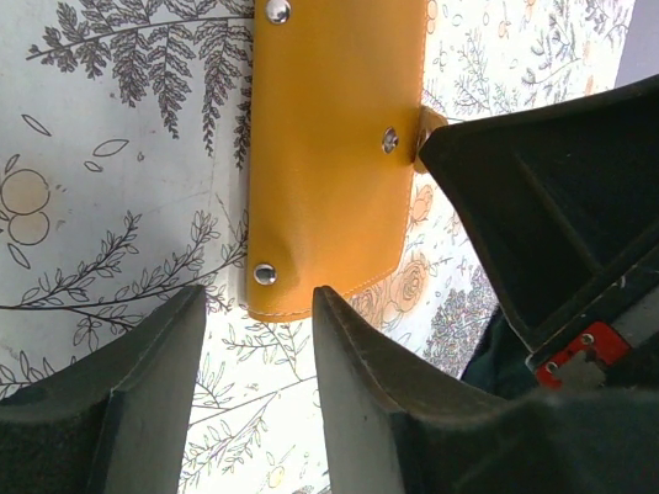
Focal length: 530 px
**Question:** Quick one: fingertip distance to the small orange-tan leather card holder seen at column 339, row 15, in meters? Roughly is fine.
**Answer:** 0.08 meters

